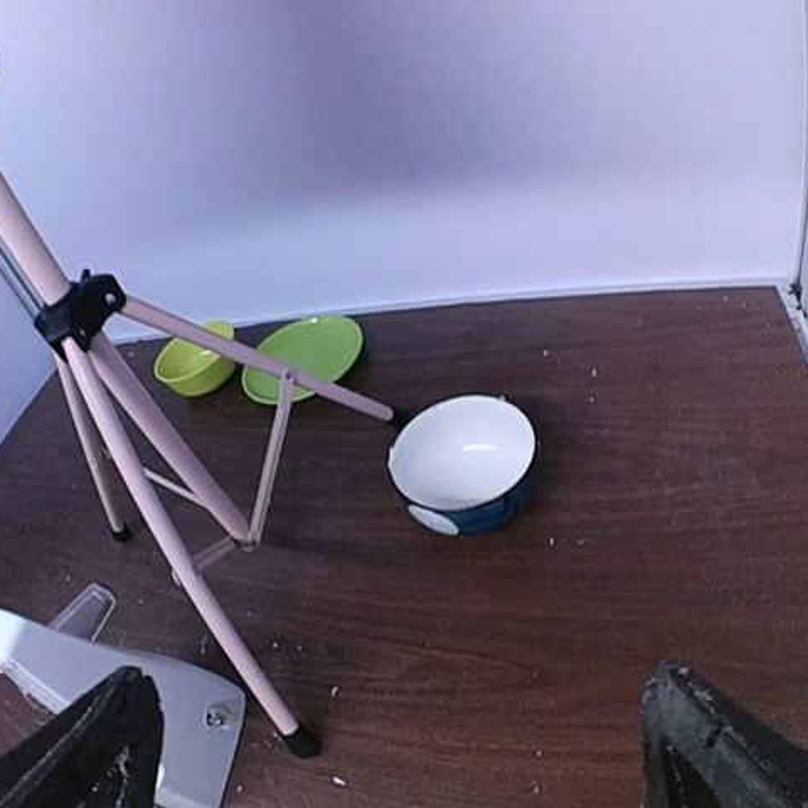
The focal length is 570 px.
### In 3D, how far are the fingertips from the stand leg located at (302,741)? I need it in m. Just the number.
0.307

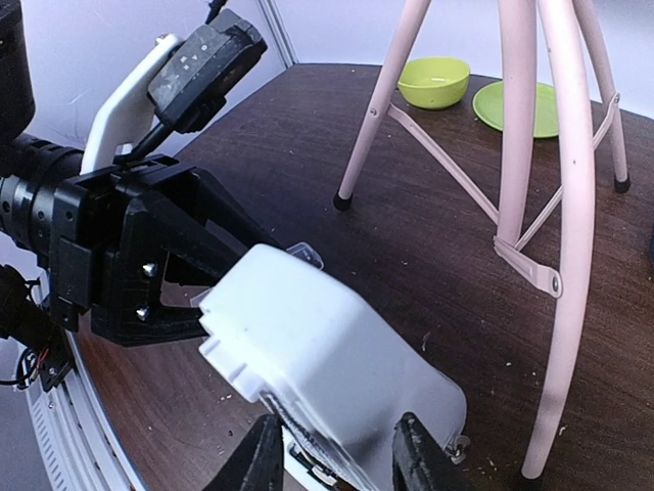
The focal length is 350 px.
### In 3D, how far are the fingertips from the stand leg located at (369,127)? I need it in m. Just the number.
0.215

